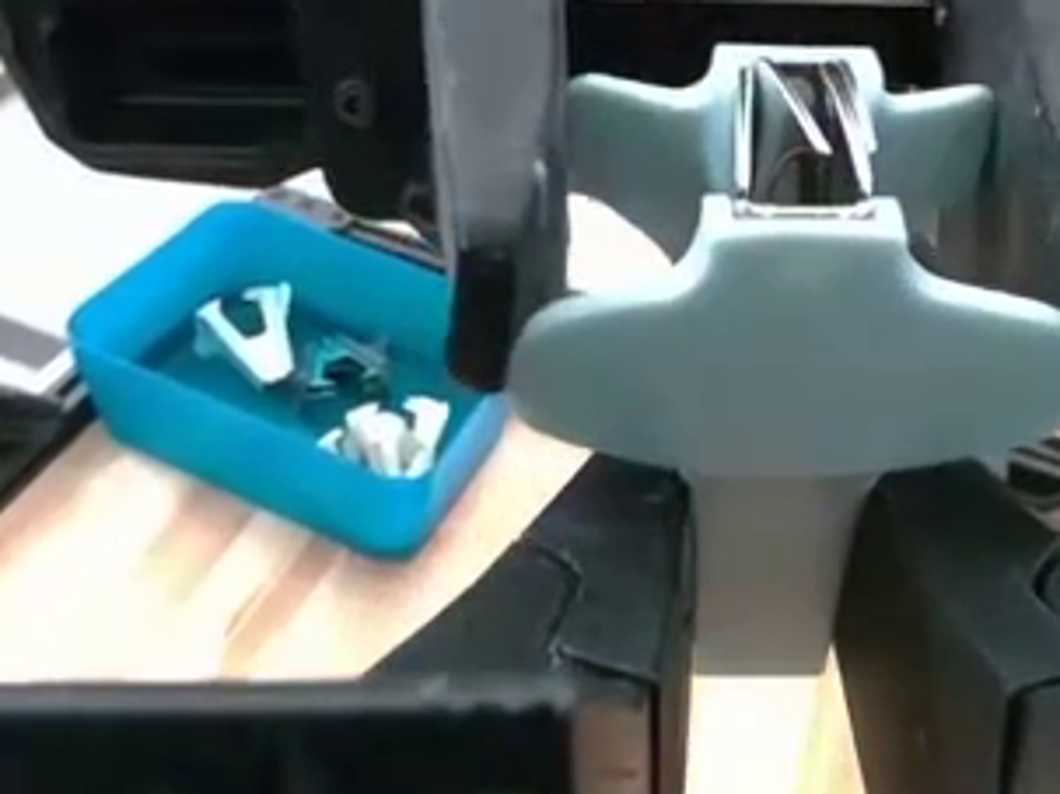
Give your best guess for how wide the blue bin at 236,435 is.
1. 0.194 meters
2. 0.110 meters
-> 1. 0.194 meters
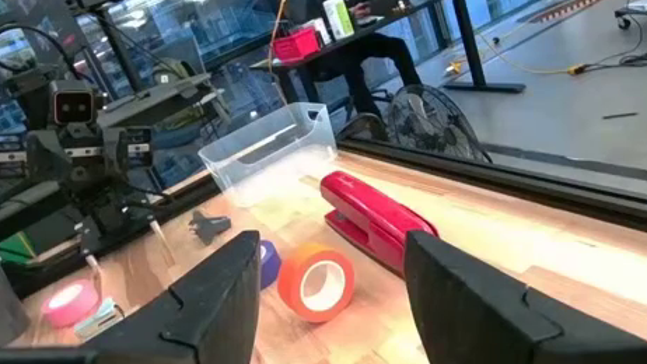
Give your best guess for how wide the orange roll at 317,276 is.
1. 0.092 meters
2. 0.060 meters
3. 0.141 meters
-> 2. 0.060 meters
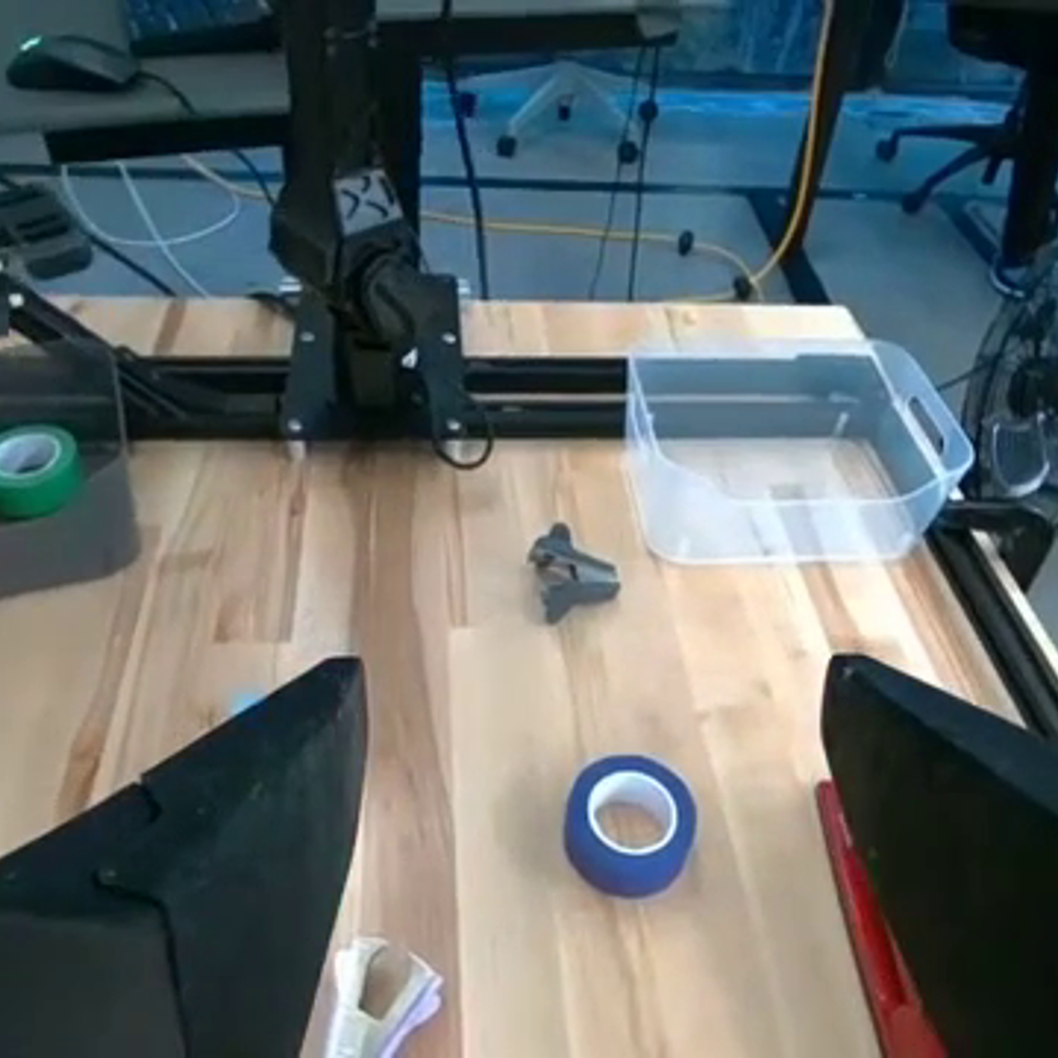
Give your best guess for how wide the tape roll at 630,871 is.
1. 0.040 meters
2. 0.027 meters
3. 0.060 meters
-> 3. 0.060 meters
